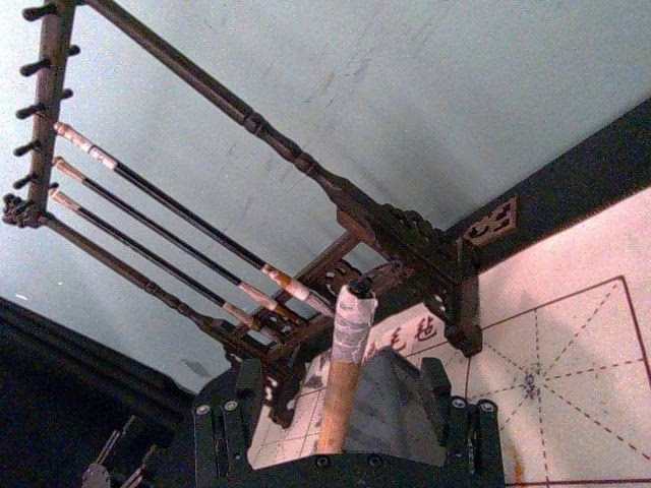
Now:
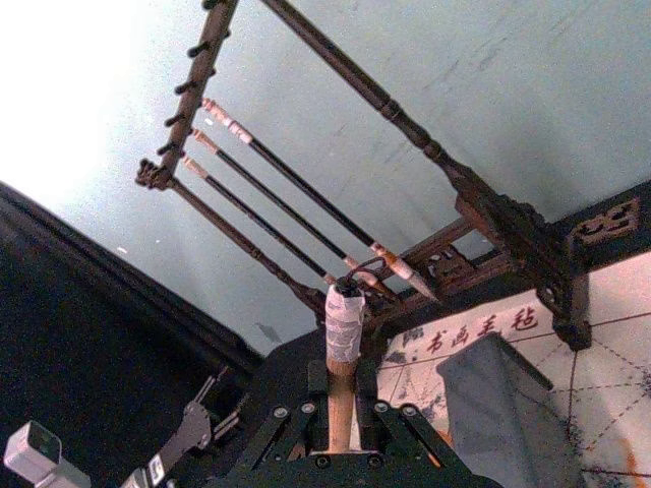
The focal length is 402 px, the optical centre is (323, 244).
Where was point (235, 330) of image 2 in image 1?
[162, 370]
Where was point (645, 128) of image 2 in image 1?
[513, 130]
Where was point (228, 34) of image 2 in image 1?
[74, 51]
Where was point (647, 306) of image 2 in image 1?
[526, 304]
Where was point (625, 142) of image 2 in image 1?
[498, 145]
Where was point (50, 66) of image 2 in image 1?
out of view
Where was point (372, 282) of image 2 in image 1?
[273, 306]
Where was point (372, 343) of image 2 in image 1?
[288, 370]
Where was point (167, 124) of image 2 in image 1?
[19, 153]
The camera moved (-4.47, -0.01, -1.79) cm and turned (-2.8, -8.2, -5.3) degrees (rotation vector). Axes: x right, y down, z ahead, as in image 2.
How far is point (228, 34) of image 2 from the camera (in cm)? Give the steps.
Same point in image 1: (74, 51)
Lens distortion: small
Corrected for the turn = (74, 51) rotated by (2.8, 8.2, 5.3) degrees = (161, 22)
Parallax in x = 161 − 228 = -67 px
Pixels from centre = 161 − 323 = -162 px
Depth = (focal length × move right − pixels from centre × move ahead) ÷ parallax = (402 × (-4.47) − (-162) × (-1.79)) ÷ (-67) = (-1796.94 − 289.98) ÷ (-67) = -2086.92 ÷ (-67) = 31.1 cm
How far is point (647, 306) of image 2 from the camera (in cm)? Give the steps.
Same point in image 1: (526, 304)
Lens distortion: small
Corrected for the turn = (526, 304) rotated by (2.8, 8.2, 5.3) degrees = (596, 311)
Parallax in x = 596 − 647 = -51 px
Pixels from centre = 596 − 323 = 273 px
Depth = (focal length × move right − pixels from centre × move ahead) ÷ parallax = (402 × (-4.47) − 273 × (-1.79)) ÷ (-51) = (-1796.94 − (-488.67)) ÷ (-51) = -1308.27 ÷ (-51) = 25.7 cm
